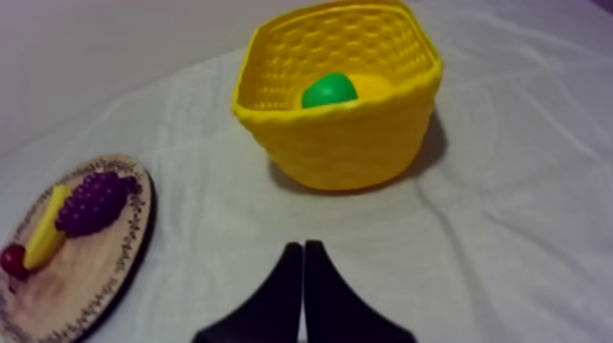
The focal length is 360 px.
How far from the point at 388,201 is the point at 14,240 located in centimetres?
53.3

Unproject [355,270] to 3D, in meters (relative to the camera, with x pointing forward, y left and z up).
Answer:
(0.274, -0.031, -0.077)

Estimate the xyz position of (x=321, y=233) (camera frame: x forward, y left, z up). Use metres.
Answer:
(0.305, -0.004, -0.052)

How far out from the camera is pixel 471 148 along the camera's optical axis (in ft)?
1.087

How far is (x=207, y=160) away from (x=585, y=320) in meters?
0.412

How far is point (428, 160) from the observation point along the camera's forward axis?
1.094 feet

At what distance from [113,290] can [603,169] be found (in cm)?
50.0

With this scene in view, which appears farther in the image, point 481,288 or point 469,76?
point 469,76

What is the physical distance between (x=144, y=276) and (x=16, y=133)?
62.8 centimetres

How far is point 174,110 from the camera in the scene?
19.85 inches

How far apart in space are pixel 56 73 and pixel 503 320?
2.598ft

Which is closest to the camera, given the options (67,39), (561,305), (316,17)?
(561,305)

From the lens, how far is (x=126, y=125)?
0.516 meters

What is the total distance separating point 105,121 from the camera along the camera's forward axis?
54.8 centimetres

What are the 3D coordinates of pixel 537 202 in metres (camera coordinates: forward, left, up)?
(0.272, -0.198, -0.026)

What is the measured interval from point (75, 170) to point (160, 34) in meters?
0.278

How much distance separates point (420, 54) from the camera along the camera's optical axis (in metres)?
0.327

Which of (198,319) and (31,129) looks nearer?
(198,319)

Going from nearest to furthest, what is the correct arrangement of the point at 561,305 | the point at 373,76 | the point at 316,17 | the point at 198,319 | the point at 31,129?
the point at 561,305 < the point at 198,319 < the point at 316,17 < the point at 373,76 < the point at 31,129

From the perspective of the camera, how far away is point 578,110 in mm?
330

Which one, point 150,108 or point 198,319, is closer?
point 198,319

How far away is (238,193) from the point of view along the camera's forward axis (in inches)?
14.10

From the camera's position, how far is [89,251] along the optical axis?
34.4 cm
